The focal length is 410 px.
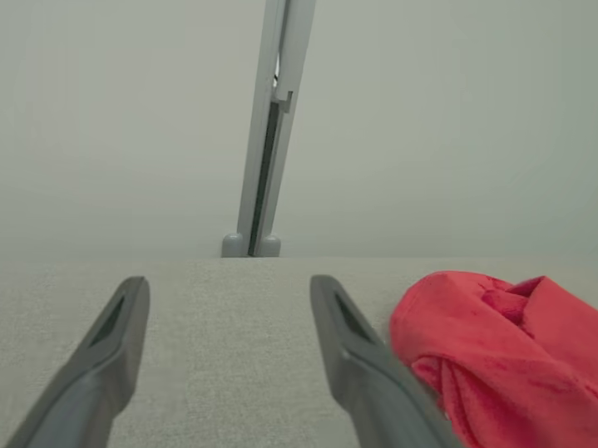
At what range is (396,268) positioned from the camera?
507mm

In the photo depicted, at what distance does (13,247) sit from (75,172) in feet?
0.61

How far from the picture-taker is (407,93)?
2.524ft

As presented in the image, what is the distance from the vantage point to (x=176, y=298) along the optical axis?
0.36m

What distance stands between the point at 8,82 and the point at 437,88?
706 millimetres

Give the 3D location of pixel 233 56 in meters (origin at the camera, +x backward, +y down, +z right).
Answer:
(-0.656, -0.265, -0.105)

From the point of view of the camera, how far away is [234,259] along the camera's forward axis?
0.46 meters

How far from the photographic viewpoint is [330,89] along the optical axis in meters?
0.72

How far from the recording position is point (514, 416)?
0.801ft

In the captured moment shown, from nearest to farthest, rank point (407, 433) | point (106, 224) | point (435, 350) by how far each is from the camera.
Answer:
point (407, 433) < point (435, 350) < point (106, 224)

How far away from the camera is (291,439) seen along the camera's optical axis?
0.24m

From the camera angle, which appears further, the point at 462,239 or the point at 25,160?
the point at 462,239

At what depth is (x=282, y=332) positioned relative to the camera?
0.34 m

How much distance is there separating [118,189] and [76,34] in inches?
9.61

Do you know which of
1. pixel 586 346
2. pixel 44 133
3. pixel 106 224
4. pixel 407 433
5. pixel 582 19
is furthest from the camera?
pixel 582 19

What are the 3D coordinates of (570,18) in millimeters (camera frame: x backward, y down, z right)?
(-797, -360, 475)

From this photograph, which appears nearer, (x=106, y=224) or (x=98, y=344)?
(x=98, y=344)

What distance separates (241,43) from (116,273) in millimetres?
434

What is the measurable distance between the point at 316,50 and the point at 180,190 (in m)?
0.33

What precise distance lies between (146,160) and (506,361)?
0.60 m

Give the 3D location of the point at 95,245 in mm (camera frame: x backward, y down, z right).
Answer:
(-711, 38, -378)

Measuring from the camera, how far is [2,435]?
0.664 ft

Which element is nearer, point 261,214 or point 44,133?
point 44,133
